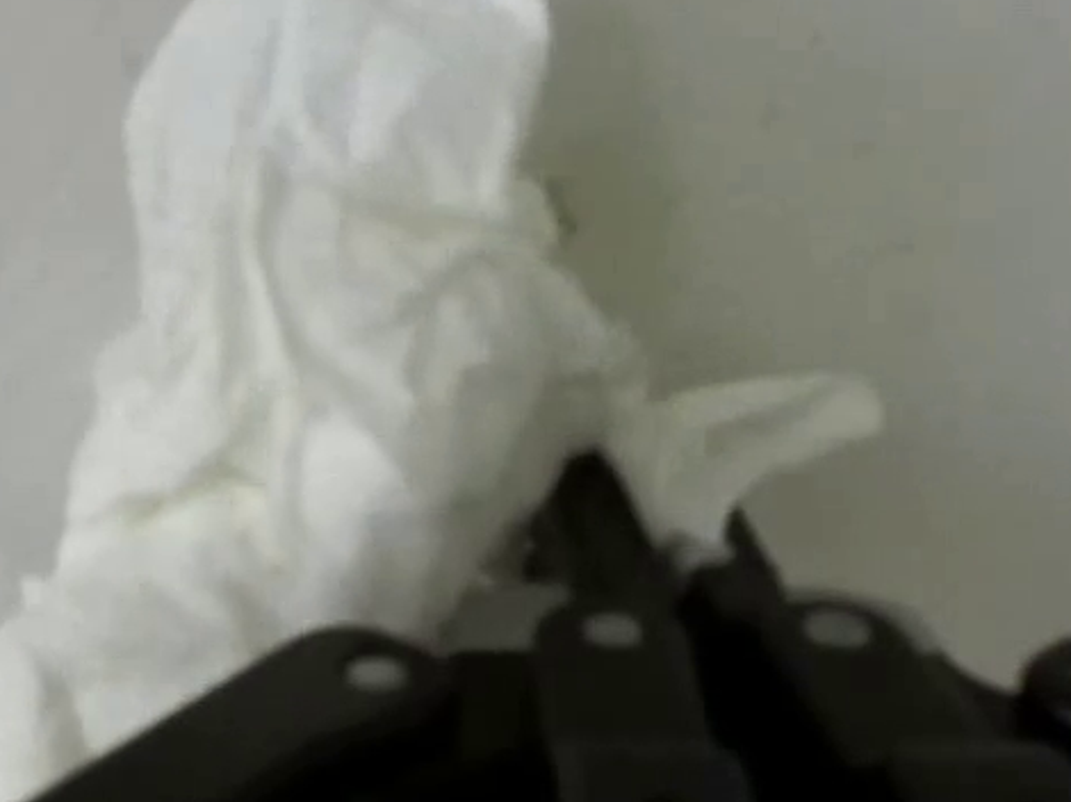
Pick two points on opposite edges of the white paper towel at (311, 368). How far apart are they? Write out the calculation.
True size ≈ 5.8 cm
Edges: (155, 61), (440, 623)
Size in the image = √((440 - 155)² + (623 - 61)²) = 630 px
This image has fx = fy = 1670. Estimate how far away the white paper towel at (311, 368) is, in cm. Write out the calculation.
Depth = focal length · true size / size in the image = 1670 · 5.8 / 630 = 15.4 cm
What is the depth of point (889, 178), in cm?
17.5
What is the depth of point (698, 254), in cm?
17.7
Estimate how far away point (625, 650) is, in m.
0.125
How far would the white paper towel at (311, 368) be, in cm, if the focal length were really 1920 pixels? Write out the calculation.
Depth = focal length · true size / size in the image = 1920 · 5.8 / 630 = 17.7 cm
